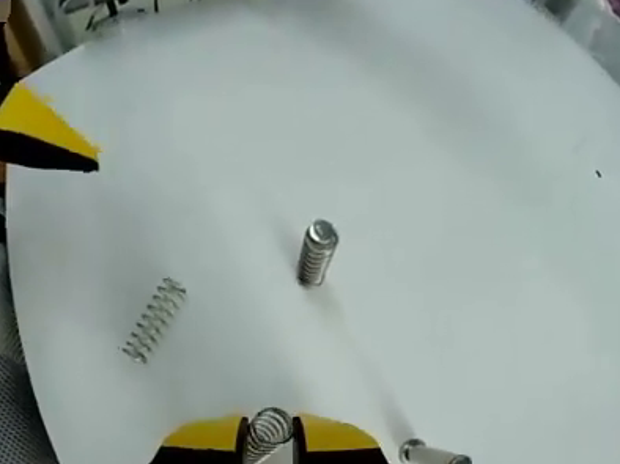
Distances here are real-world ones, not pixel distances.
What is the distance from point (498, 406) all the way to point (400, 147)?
0.202m

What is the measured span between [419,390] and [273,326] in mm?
95

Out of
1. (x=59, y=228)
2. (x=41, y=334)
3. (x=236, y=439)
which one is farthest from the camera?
(x=59, y=228)

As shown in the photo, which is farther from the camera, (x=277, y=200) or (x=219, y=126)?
(x=219, y=126)

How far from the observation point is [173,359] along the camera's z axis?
167 millimetres

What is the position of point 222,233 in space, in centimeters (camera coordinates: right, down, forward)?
(-5.5, 0.0, 20.6)

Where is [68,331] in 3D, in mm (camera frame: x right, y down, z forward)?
(-152, 60, 164)

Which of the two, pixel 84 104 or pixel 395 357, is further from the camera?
pixel 84 104

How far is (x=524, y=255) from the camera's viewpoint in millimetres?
225

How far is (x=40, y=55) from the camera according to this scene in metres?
1.335

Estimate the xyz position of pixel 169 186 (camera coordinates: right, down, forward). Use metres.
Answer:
(-0.098, -0.034, 0.220)

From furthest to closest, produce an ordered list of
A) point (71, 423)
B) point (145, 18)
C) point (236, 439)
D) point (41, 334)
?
point (145, 18)
point (41, 334)
point (71, 423)
point (236, 439)

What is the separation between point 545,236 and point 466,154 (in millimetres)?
98

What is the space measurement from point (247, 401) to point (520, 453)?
0.617ft

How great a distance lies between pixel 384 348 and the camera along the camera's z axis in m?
0.183

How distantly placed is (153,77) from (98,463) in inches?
13.02

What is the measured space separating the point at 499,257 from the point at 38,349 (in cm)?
33.0

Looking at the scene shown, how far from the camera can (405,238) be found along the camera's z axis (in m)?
0.218

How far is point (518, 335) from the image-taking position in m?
0.194

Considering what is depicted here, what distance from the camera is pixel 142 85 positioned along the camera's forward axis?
0.276 m

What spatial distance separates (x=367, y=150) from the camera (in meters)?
0.251

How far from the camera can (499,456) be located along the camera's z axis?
154mm

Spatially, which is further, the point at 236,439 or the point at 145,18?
the point at 145,18
